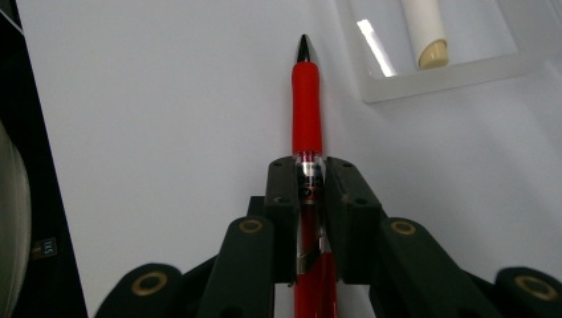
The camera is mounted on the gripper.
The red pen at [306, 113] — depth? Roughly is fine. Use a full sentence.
From the viewpoint of this photo, the red pen at [306, 113] is 0.09 m away.

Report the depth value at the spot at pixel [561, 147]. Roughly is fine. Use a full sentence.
From where the picture was taken, the spot at pixel [561, 147] is about 0.11 m away.

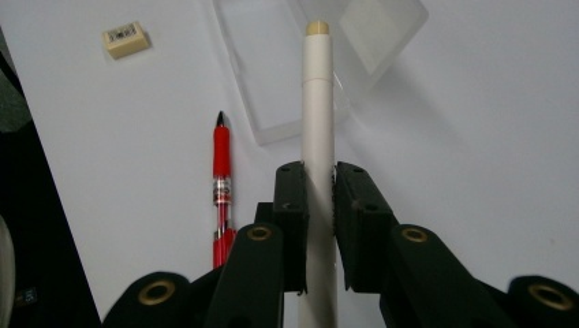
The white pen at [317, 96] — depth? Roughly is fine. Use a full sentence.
From the viewpoint of this photo, the white pen at [317, 96] is 0.10 m away.

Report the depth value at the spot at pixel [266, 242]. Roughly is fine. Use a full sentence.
From where the picture was taken, the spot at pixel [266, 242] is about 0.07 m away.

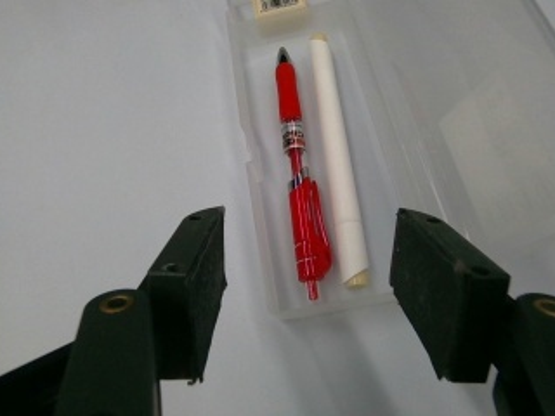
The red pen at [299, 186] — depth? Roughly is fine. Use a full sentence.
From the viewpoint of this photo, the red pen at [299, 186] is 0.18 m away.

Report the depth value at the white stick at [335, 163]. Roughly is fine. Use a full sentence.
From where the picture was taken, the white stick at [335, 163] is about 0.19 m away.

